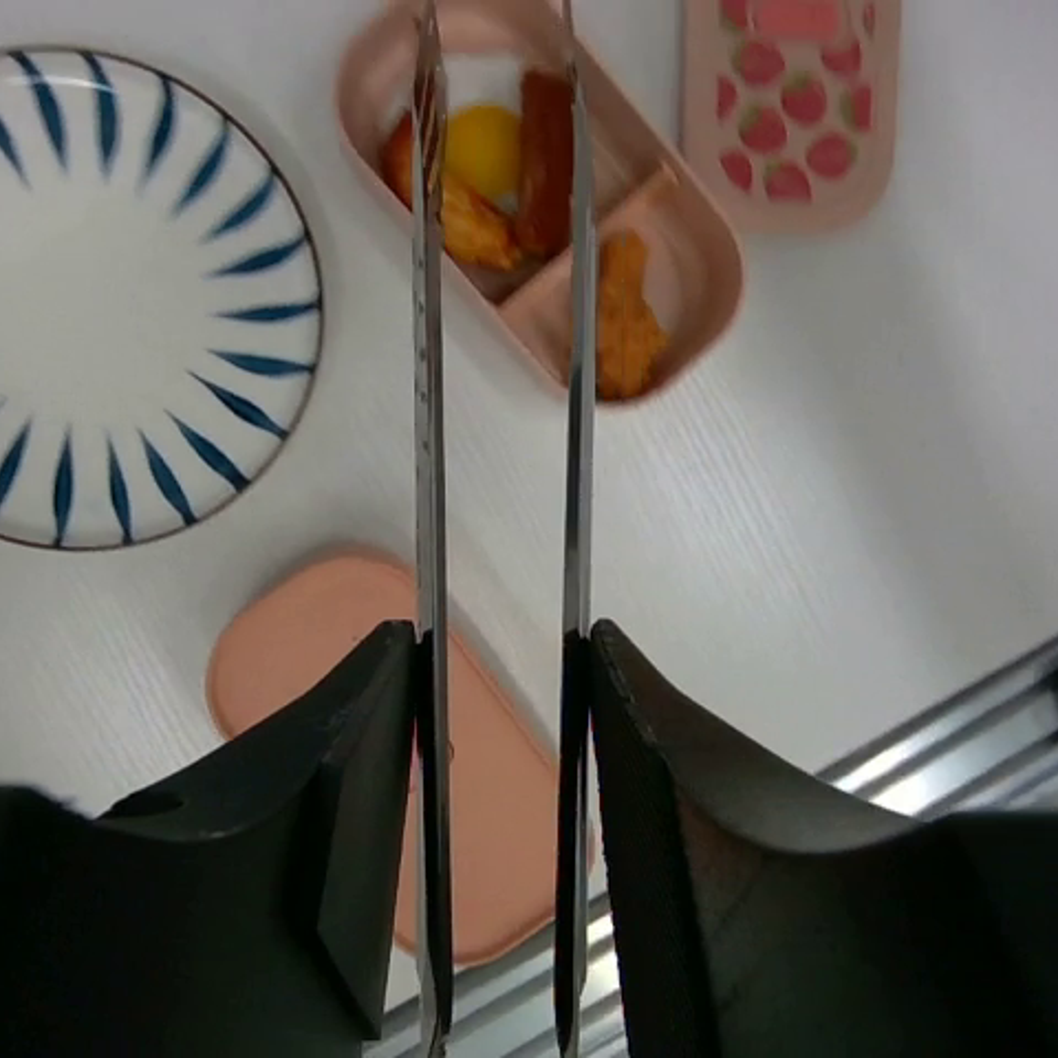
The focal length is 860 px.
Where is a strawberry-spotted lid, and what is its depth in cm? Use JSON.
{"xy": [792, 78], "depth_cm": 38.8}
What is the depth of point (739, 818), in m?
0.070
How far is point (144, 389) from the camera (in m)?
0.370
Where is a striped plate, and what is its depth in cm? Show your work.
Position in the image: (67, 298)
Edge pixels: (63, 49), (63, 547)
Apparent size = 547 − 49 = 498 px
True size ≈ 20.5 cm
Depth = focal length × true size / apparent size = 860 × 20.5 / 498 = 35.4 cm
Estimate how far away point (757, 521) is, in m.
0.422
